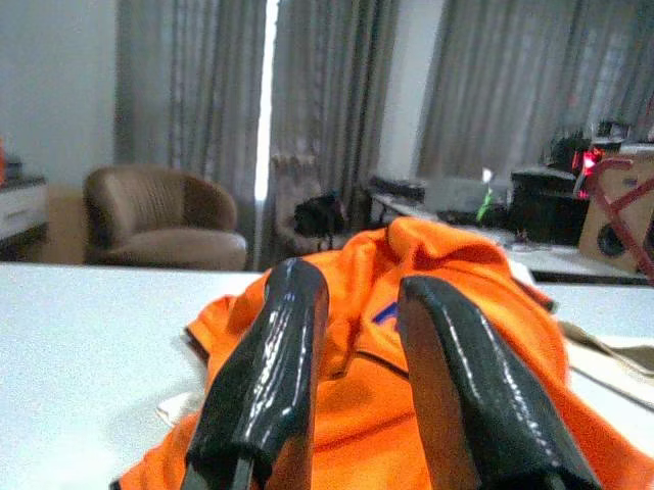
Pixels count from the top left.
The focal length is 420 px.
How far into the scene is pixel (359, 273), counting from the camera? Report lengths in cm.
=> 29.4 cm
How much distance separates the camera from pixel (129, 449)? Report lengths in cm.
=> 31.8 cm
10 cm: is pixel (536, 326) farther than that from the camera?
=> yes
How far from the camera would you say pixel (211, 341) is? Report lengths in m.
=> 0.434 m
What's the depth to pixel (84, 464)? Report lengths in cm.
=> 30.3 cm
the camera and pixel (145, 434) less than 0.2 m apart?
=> no
